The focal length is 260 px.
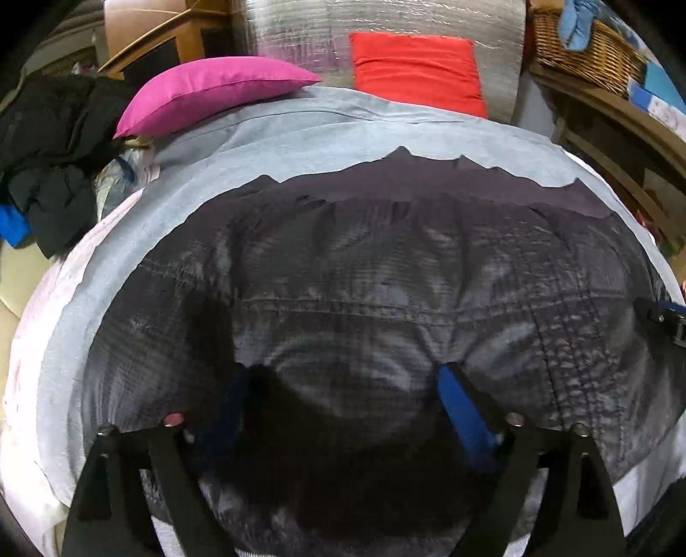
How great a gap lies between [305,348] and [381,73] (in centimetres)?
75.6

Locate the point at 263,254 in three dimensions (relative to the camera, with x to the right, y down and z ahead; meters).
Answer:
(-0.047, -0.024, 0.155)

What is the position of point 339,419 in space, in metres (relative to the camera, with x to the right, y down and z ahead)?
(-0.001, 0.051, 0.098)

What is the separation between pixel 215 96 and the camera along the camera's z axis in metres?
0.328

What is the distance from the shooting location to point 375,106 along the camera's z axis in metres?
0.447

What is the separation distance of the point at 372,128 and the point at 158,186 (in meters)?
0.374

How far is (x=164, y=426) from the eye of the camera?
6.0 centimetres

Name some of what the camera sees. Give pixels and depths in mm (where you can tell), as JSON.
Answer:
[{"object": "large dark grey ripstop jacket", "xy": [385, 274]}, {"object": "silver padded panel", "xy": [300, 37]}, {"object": "red cushion", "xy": [415, 64]}, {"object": "wicker basket", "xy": [592, 48]}, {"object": "pink pillow", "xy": [205, 93], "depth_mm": 311}, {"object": "pale blue sheet", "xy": [300, 125], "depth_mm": 393}]

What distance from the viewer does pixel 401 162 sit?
0.271 m

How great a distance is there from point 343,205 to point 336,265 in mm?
64

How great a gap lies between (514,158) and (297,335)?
17.11 inches

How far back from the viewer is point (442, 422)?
0.314 feet

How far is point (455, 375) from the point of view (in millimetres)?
93

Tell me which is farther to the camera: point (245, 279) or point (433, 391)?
point (245, 279)

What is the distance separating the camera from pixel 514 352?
9.9 centimetres

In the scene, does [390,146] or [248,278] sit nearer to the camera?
[248,278]

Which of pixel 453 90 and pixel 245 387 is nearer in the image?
pixel 245 387

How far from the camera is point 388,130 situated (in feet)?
1.246
